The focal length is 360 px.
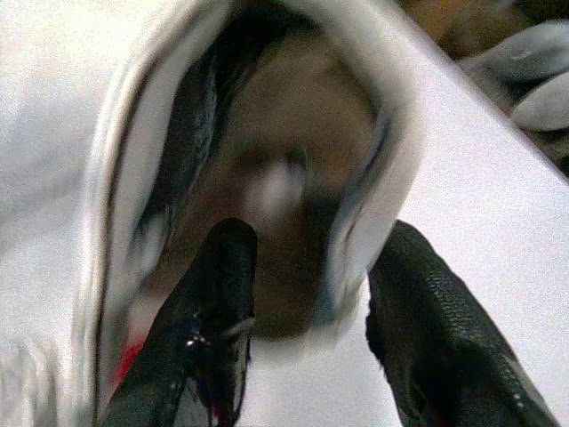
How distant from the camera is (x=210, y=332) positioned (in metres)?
0.063

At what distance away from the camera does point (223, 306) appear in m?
0.064

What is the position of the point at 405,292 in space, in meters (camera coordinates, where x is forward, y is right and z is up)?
(0.068, 0.023, -0.016)

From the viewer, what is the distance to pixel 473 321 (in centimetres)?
6.0

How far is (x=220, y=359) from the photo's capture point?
65 mm

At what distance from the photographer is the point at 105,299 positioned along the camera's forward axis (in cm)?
7.8

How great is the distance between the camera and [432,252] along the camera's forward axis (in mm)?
73

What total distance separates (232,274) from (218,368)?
1.7 cm

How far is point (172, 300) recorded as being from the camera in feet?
0.218

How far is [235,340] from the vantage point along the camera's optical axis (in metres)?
0.064

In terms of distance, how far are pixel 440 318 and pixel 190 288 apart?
4.4cm

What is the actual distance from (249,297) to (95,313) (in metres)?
0.037

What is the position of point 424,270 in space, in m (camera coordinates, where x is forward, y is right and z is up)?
(0.068, 0.027, -0.011)

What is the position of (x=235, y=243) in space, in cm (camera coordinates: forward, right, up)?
(7.4, -1.0, -0.7)

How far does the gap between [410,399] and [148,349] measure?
48 mm

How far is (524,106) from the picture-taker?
0.935 m
